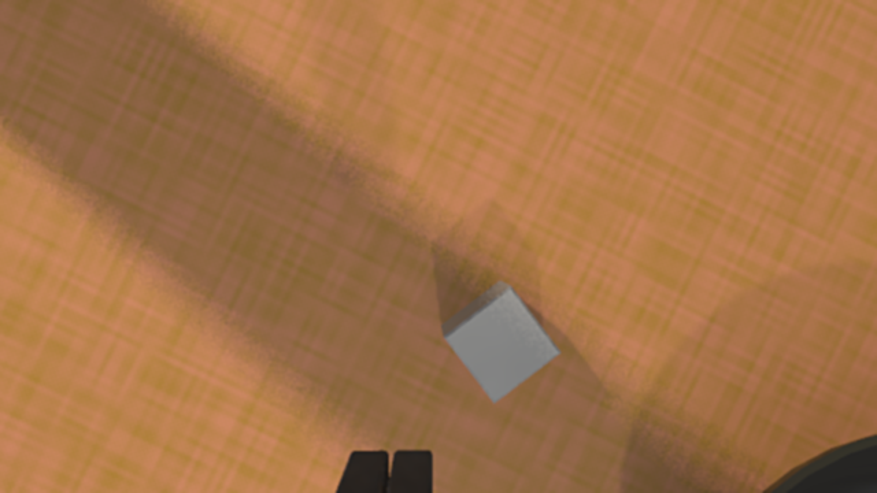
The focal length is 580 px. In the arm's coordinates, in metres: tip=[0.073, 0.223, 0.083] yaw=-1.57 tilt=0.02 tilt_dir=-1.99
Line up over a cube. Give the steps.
Cube: at (499, 340)
Going straight down, the gripper lands at: (402, 403)
Gap right in the picture ≈ 0.033 m
Gap up in the picture ≈ 0.029 m
Picture right, in the arm's axes = (cos(yaw), sin(yaw)) = (cos(-1.57), sin(-1.57)) = (0.001, -1.000)
Picture up, in the arm's axes = (-sin(yaw), cos(yaw)) = (1.000, 0.001)
Move = gap right × picture right + gap up × picture up = 0.033 × (0.001, -1.000) + 0.029 × (1.000, 0.001) = (0.029, -0.033) m
New position = tip + move = (0.073, 0.223) + (0.029, -0.033) = (0.102, 0.190) m
Distance to move = √(0.029² + (-0.033)²) = 0.044 m
Already lined up (within 0.02 m)? 0.044 ≥ 0.02, so no
